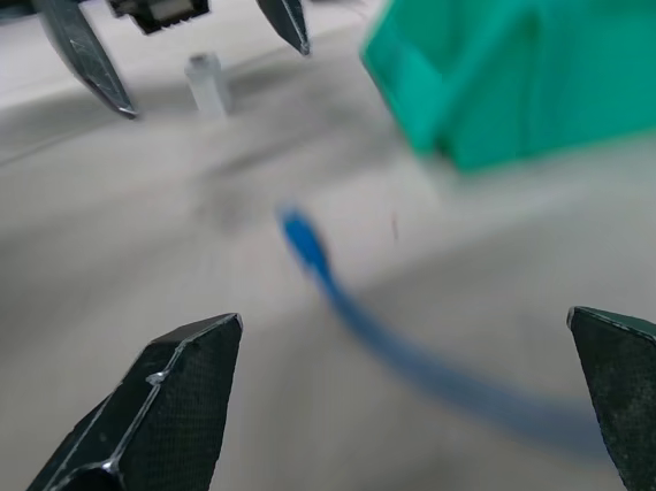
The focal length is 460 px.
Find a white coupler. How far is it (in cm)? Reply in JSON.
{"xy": [207, 83], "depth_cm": 27.3}
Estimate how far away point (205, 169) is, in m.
0.239
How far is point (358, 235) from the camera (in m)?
0.187
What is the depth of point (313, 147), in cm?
24.3
